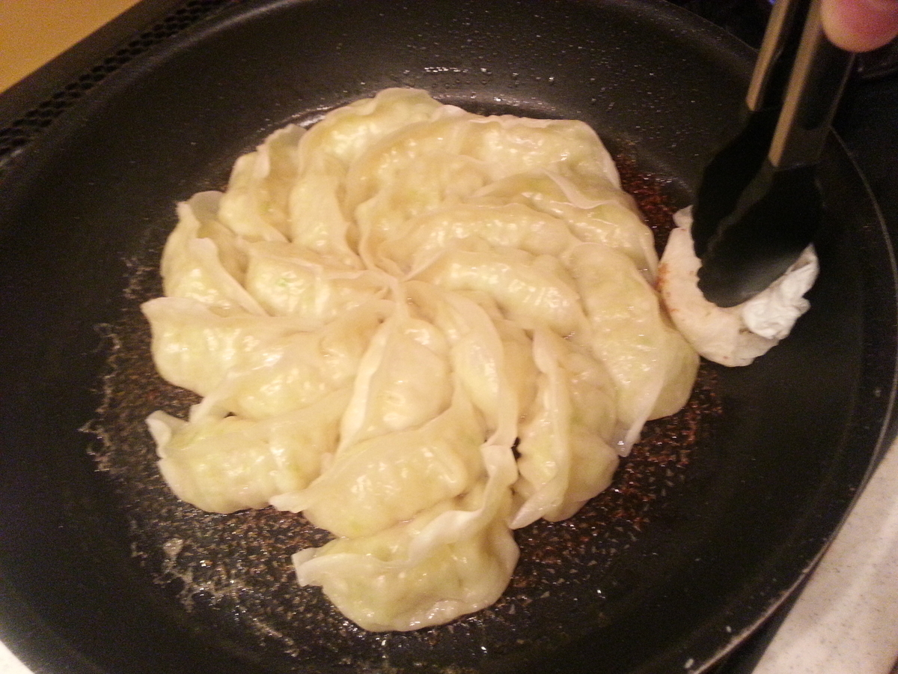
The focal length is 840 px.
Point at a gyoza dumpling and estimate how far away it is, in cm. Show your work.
Position in the image: (257, 355)
Edge pixels: (153, 350), (359, 360)
Apparent span = √((359 - 153)² + (360 - 350)²) = 206 px
Physical span ≈ 8.0 cm
Depth = focal length · physical span / apparent span = 840 · 8.0 / 206 = 32.6 cm
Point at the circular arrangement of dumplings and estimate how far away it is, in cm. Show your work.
Position in the image: (412, 345)
Edge pixels: (179, 493), (632, 201)
Apparent span = √((632 - 179)² + (493 - 201)²) = 539 px
Physical span ≈ 20.9 cm
Depth = focal length · physical span / apparent span = 840 · 20.9 / 539 = 32.6 cm
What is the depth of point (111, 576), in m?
0.312
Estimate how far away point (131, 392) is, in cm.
35.4
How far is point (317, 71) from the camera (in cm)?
44.2
